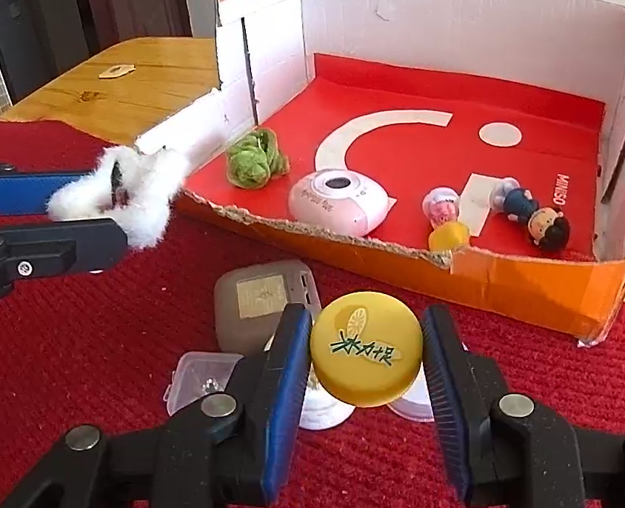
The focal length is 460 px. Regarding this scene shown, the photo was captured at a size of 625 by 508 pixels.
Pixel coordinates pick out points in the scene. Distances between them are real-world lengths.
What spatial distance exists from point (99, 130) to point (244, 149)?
21.8 centimetres

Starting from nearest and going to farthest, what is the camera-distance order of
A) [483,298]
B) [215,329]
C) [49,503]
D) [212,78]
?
1. [49,503]
2. [483,298]
3. [215,329]
4. [212,78]

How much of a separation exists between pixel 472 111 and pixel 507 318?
197mm

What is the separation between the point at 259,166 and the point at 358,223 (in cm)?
8.1

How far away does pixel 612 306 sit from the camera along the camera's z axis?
0.159 metres

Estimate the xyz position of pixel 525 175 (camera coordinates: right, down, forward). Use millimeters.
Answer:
(137, -49, 270)

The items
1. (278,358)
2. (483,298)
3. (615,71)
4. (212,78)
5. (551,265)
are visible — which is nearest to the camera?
(278,358)

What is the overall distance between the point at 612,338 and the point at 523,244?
70 millimetres

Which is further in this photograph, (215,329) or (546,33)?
(546,33)

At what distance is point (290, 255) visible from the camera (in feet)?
0.803

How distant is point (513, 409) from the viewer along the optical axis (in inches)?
2.90

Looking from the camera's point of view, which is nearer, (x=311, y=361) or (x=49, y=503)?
(x=49, y=503)

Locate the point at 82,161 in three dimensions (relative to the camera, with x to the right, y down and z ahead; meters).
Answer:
(-0.199, -0.073, 0.351)

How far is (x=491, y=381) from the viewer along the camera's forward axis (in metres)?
0.084

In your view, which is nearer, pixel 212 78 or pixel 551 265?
pixel 551 265

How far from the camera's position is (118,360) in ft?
0.680

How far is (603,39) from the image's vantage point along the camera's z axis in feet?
0.811

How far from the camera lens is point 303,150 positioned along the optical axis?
318 mm

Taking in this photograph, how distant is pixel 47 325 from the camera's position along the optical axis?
22.7cm

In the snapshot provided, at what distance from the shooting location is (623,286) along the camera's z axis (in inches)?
5.94

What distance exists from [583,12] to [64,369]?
0.390 meters

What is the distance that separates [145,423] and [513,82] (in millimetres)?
330

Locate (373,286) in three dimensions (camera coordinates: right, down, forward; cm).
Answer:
(3.0, 1.6, 22.2)
